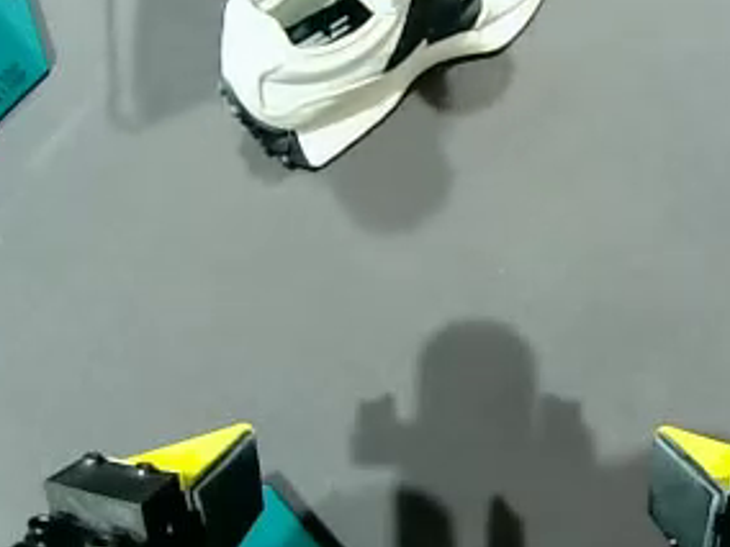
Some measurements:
[request] Range to the white shoe at (399,14)? Use cm.
[reply] 28.6 cm
[request] Give me the depth of the spot at (199,355). Use cm.
[reply] 33.8 cm
[request] Give me the direct distance from the spot at (116,55) to the white shoe at (399,14). Use cm.
[reply] 27.1 cm
[request] Looking at this photo, what's the depth of the spot at (116,55)? Use cm.
[reply] 41.1 cm
